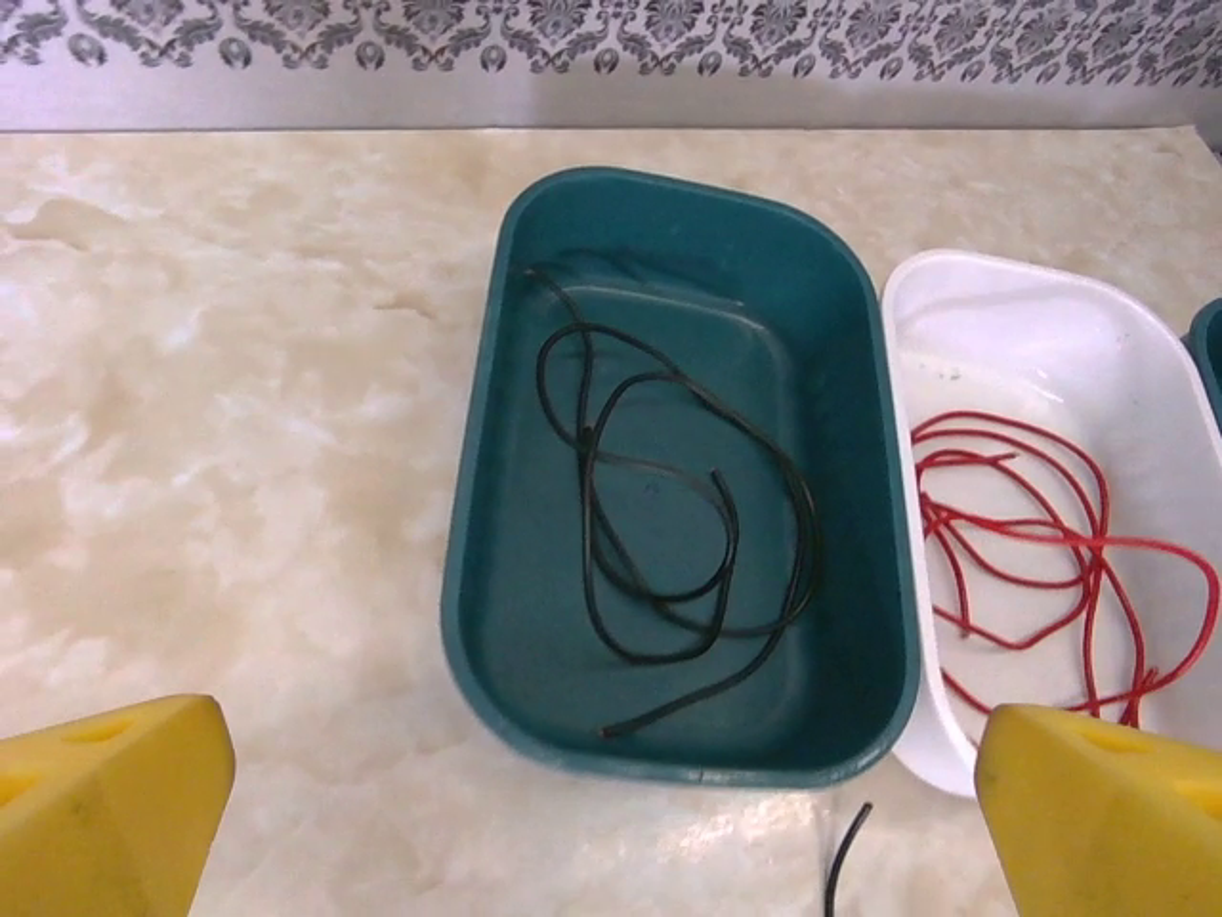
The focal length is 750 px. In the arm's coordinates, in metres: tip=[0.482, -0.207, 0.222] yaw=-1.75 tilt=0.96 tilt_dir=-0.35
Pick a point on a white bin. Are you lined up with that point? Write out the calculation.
White bin: pixel (993, 306)
Where the gripper would land if lowered straight down: (467, 813)
Gap right in the picture ≈ 0.236 m
Gap up in the picture ≈ 0.233 m
Picture right, in the arm's axes = (cos(yaw), sin(yaw)) = (cos(-1.75), sin(-1.75)) = (-0.178, -0.984)
Picture up, in the arm's axes = (-sin(yaw), cos(yaw)) = (0.984, -0.178)
Move = gap right × picture right + gap up × picture up = 0.236 × (-0.178, -0.984) + 0.233 × (0.984, -0.178) = (0.187, -0.274) m
New position = tip + move = (0.482, -0.207) + (0.187, -0.274) = (0.669, -0.481) m
Distance to move = √(0.187² + (-0.274)²) = 0.332 m
Lined up (within 0.02 m)? 0.332 ≥ 0.02, so no
